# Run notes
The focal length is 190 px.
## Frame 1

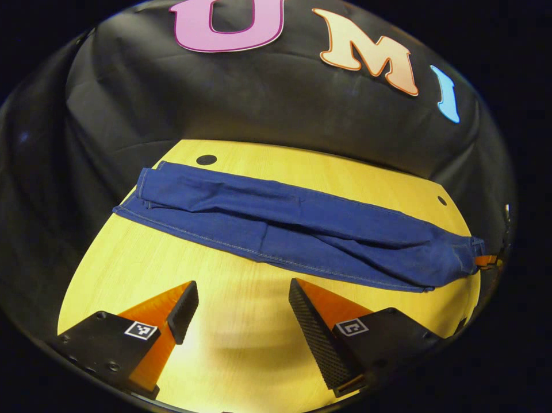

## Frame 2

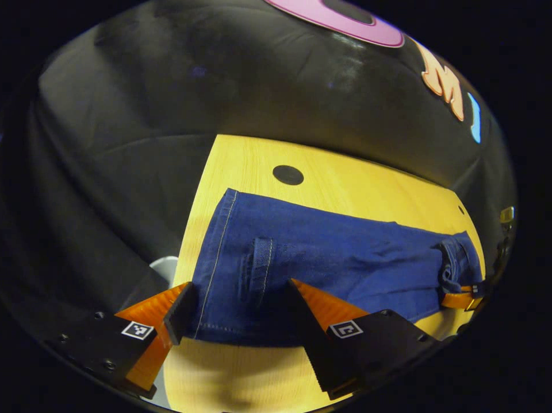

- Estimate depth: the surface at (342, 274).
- 0.173 meters.
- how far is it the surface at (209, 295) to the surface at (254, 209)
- 0.119 meters.
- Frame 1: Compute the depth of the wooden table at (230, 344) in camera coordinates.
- 0.145 meters.
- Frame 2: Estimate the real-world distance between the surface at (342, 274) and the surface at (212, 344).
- 0.145 meters.
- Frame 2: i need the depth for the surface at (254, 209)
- 0.211 meters.
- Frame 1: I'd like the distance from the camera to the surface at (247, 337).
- 0.155 meters.
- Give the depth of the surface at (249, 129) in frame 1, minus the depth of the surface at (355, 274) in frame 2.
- 0.261 meters.
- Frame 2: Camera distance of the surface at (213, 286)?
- 0.136 meters.
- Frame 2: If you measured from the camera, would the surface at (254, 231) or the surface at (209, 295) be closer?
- The surface at (209, 295).
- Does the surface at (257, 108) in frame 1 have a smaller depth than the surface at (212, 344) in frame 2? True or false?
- False.
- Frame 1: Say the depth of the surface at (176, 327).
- 0.074 meters.
